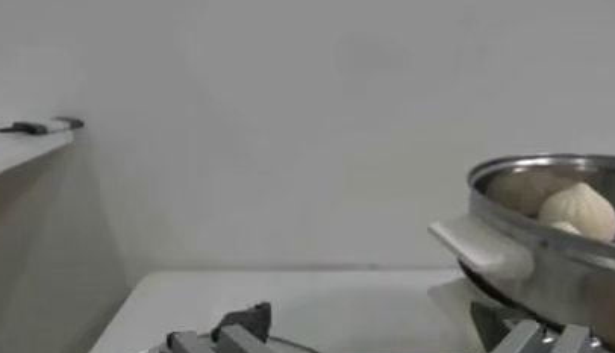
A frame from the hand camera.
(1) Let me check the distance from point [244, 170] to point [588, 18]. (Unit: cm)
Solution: Close to 51.9 centimetres.
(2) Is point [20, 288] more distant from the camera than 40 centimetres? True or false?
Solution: true
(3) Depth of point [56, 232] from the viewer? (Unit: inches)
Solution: About 29.7 inches.
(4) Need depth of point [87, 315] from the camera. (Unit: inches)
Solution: It's roughly 31.2 inches from the lens.
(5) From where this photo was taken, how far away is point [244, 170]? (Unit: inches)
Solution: It's 28.5 inches away.
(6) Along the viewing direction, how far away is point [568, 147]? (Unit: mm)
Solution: Around 702 millimetres.
